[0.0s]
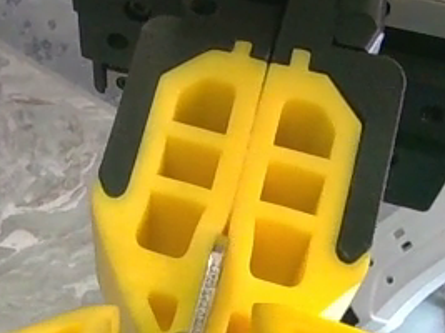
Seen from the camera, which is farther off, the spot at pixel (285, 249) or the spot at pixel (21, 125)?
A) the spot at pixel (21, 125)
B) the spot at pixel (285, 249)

A) the spot at pixel (21, 125)

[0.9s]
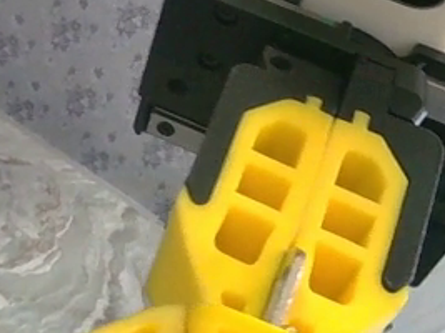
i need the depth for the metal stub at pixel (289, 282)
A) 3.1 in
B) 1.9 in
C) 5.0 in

C) 5.0 in

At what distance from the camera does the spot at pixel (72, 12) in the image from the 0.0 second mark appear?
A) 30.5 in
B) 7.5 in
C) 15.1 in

A) 30.5 in

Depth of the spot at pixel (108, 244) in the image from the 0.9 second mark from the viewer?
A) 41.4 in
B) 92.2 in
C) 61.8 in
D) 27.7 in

D) 27.7 in

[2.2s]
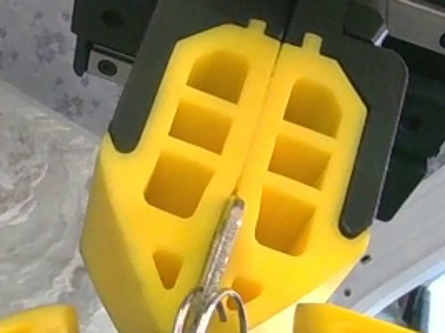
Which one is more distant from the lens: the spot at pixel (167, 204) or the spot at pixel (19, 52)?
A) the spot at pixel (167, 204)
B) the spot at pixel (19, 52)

B) the spot at pixel (19, 52)

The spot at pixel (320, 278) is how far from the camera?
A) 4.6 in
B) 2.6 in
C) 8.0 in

A) 4.6 in

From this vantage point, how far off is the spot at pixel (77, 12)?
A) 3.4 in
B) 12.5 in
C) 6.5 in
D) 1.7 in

C) 6.5 in

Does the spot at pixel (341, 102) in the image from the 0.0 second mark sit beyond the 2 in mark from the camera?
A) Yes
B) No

A) Yes

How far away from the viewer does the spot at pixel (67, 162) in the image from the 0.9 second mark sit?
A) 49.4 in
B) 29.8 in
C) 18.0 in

B) 29.8 in

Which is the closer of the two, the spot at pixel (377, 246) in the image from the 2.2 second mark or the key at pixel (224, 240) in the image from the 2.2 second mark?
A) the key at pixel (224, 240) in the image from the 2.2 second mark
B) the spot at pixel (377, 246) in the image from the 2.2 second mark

A) the key at pixel (224, 240) in the image from the 2.2 second mark

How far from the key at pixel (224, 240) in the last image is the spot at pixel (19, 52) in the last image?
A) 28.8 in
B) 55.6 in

A) 28.8 in

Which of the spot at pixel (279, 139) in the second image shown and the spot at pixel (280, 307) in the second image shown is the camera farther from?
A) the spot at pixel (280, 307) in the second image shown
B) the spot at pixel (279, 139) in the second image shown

B) the spot at pixel (279, 139) in the second image shown

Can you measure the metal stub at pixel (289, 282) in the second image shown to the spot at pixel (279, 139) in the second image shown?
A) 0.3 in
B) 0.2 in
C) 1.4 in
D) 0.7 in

C) 1.4 in

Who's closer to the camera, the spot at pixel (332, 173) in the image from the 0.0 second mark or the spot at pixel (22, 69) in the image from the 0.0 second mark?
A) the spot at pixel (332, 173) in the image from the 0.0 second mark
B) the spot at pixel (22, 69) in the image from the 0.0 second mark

A) the spot at pixel (332, 173) in the image from the 0.0 second mark

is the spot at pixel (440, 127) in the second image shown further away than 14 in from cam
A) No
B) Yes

A) No

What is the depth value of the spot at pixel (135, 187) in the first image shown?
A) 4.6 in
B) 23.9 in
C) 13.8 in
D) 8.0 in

A) 4.6 in

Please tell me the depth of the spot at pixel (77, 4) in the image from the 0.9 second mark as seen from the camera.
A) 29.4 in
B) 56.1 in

A) 29.4 in

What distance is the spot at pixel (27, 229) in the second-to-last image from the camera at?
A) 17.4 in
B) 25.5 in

B) 25.5 in

